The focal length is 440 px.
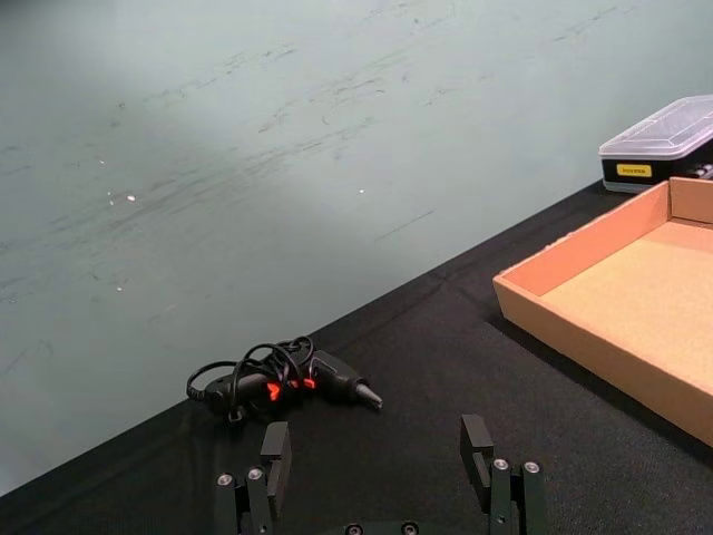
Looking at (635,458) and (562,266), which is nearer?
(635,458)

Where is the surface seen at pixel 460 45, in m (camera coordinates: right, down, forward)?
(0.165, -0.347, 0.703)

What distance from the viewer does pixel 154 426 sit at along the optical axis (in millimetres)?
415

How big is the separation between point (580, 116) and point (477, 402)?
0.714 metres

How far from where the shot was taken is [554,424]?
0.265 meters

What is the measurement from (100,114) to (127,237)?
0.567 ft

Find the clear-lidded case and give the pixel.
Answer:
[670, 138]

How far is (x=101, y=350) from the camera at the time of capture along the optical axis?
2.221 feet

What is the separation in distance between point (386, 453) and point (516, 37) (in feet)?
2.323

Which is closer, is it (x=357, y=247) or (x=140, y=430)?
(x=140, y=430)

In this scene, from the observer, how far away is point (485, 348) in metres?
0.347

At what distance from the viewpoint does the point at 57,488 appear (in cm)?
38.8

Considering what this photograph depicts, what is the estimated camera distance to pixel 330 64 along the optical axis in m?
0.653

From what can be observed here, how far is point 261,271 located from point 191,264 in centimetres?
10.8

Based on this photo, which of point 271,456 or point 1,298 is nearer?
point 271,456

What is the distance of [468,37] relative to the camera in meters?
0.703

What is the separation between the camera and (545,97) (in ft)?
2.553

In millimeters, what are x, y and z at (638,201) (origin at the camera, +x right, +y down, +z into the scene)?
(249, -53, 386)
